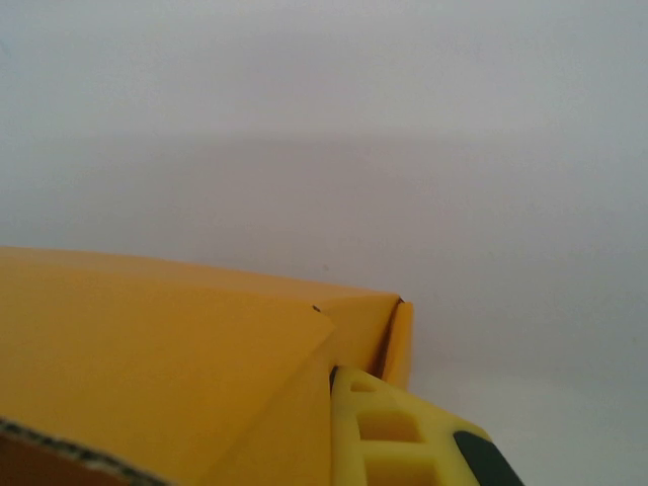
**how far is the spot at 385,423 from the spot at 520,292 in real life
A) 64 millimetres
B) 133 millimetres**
B

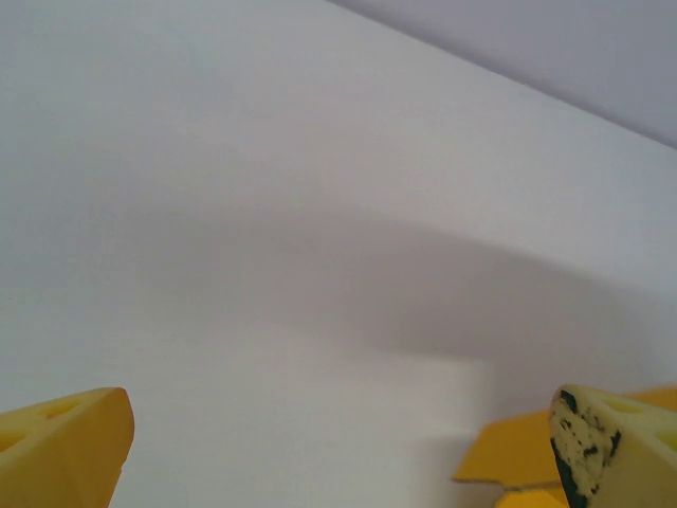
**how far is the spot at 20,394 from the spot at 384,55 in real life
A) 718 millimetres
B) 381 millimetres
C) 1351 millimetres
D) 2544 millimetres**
B

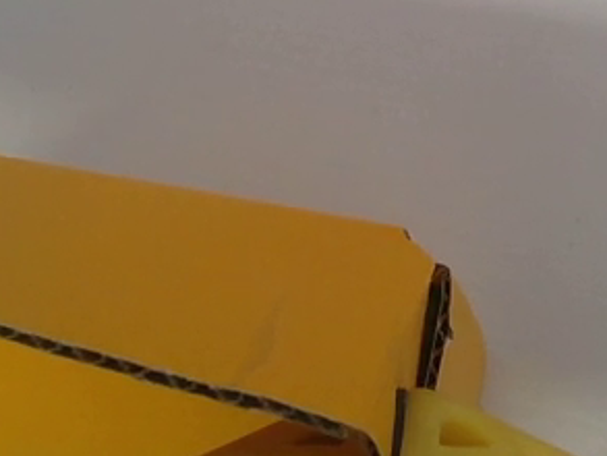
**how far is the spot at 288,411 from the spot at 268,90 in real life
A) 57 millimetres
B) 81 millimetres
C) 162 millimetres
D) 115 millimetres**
C

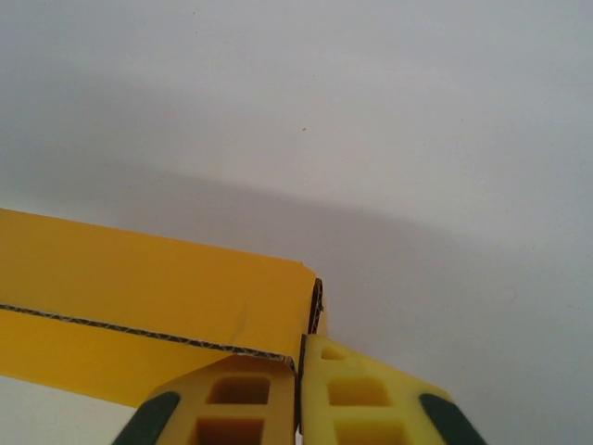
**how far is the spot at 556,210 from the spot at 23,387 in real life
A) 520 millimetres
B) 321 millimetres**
B

